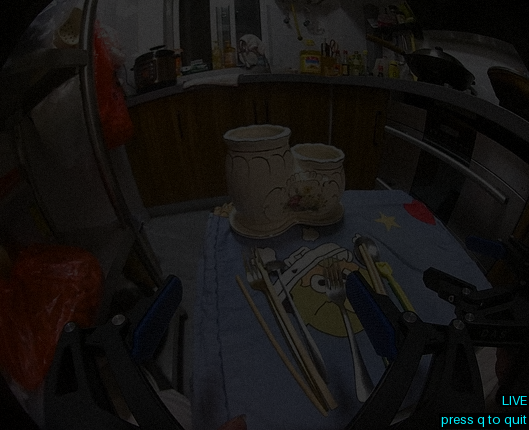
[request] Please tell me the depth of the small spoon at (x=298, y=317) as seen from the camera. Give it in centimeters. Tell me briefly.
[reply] 19.9 cm, roughly.
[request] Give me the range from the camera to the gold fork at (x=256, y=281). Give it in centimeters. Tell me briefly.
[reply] Looks like 24.2 cm.
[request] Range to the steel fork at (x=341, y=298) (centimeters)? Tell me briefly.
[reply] 21.6 cm, roughly.
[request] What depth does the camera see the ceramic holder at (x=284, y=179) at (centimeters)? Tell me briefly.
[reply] It's 24.4 cm away.
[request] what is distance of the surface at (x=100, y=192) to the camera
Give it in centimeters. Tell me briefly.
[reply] Somewhere near 70.1 cm.
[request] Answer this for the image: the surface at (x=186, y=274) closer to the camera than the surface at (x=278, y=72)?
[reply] yes
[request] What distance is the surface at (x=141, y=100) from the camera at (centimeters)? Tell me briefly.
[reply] It's about 78.5 cm away.
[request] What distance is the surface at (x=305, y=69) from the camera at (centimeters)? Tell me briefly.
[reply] The depth is 114.9 cm.
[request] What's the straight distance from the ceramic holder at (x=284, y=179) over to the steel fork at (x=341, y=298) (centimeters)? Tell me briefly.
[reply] Close to 15.9 cm.
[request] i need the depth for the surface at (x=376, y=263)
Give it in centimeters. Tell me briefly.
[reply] It's 24.5 cm away.
